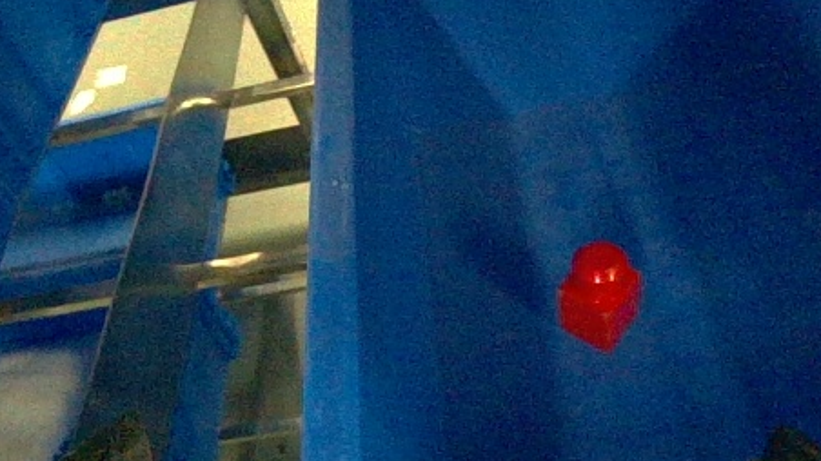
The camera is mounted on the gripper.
1. The small red block closer than 470 millimetres to the fingertips? True or false?
true
2. Is the blue bin leftward or rightward of the gripper?
left
3. Along the viewing direction, how far away is the blue bin? [mm] No need to be exact. Write numbers in words.
two hundred twenty-six millimetres
